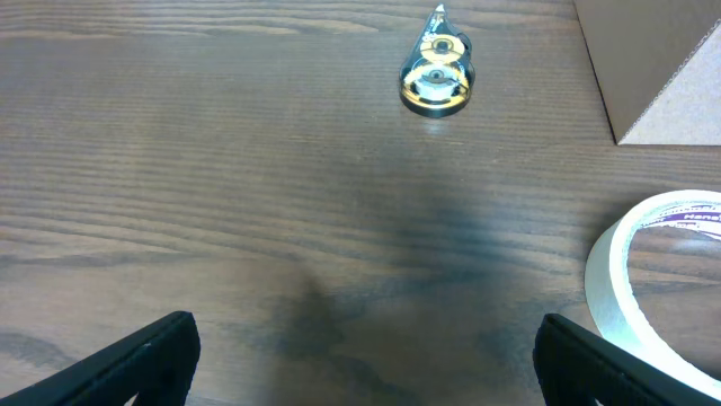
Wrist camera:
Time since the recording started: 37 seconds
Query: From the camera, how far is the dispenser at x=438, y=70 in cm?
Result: Roughly 22.7 centimetres from the viewpoint.
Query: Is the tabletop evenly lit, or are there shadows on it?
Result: There are soft, dark shadows on the tabletop.
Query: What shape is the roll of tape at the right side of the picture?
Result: A ring
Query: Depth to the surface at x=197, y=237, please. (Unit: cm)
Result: Approximately 20.3 centimetres.
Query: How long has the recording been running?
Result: 37 seconds
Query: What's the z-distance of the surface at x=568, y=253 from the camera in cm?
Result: 17.9 centimetres, roughly.
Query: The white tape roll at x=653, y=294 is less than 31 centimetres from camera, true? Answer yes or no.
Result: yes
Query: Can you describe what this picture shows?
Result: A dark wood-grain tabletop holds a small clear, dark and yellow teardrop-shaped item, a roll of white tape and part of a cardboard box, with two black gripper fingers at the bottom.
